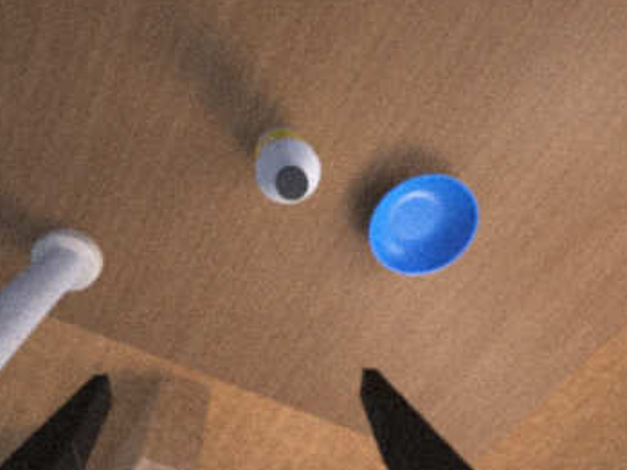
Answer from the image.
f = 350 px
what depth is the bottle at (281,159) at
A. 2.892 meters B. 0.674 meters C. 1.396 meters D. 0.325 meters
D
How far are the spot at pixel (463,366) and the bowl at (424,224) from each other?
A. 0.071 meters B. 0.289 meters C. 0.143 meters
B
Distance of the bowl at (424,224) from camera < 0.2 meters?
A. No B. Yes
A
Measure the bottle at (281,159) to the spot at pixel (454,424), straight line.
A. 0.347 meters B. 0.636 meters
B
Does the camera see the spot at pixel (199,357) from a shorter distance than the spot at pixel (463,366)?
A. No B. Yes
B
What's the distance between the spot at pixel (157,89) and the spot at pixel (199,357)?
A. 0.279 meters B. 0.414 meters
B
